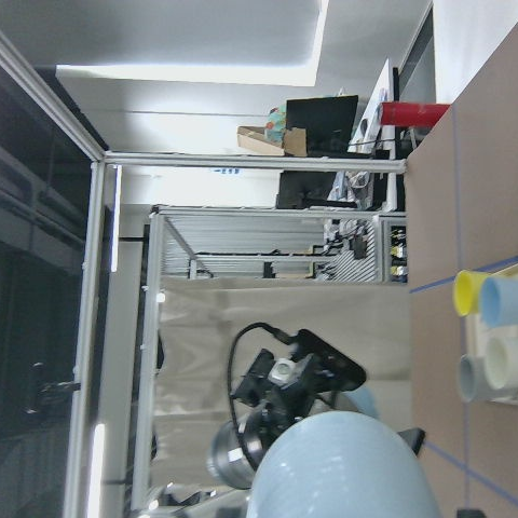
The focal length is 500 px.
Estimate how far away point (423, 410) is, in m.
1.328
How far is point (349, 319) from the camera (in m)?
1.992
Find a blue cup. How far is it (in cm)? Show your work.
Pixel: (510, 301)
Edge pixels: (511, 278), (516, 324)
Span in pixels = √((516 - 511)² + (324 - 278)²) = 46 px
Actual span ≈ 6.6 cm
Depth = focal length × actual span / span in pixels = 500 × 6.6 / 46 = 71.7 cm
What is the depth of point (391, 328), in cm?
199.3
